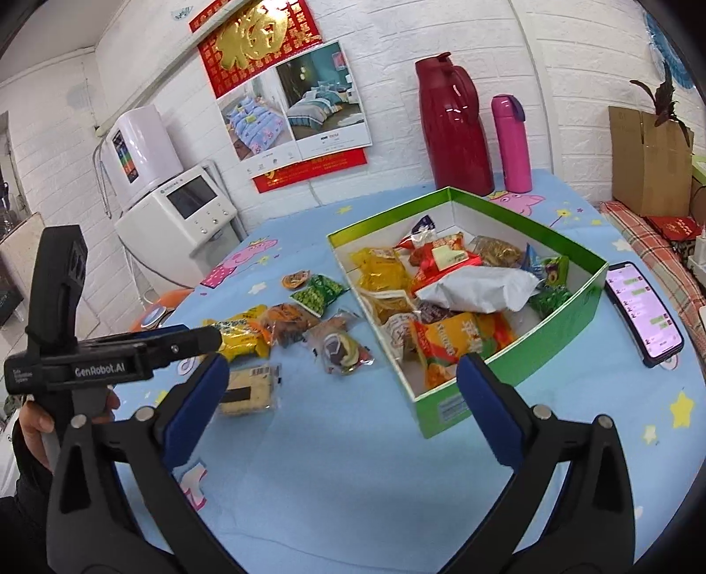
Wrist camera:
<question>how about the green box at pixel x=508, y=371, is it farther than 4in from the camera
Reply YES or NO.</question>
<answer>YES.</answer>
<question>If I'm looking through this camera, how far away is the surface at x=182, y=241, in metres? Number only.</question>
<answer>0.690</answer>
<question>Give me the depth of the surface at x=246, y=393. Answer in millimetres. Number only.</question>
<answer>263</answer>
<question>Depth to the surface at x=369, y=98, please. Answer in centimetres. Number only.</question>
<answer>54.5</answer>
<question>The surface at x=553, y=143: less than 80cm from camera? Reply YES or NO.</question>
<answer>YES.</answer>
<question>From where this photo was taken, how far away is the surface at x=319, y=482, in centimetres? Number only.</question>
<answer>17.2</answer>
